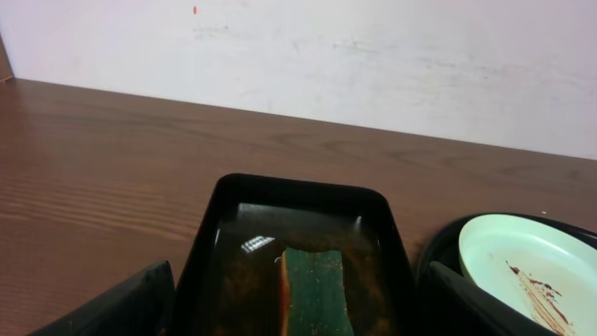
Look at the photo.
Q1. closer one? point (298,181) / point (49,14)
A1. point (298,181)

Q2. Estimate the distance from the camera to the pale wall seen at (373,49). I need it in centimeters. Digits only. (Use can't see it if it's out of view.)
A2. 54.2

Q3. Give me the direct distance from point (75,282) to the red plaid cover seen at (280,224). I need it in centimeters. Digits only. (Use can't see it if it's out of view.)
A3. can't see it

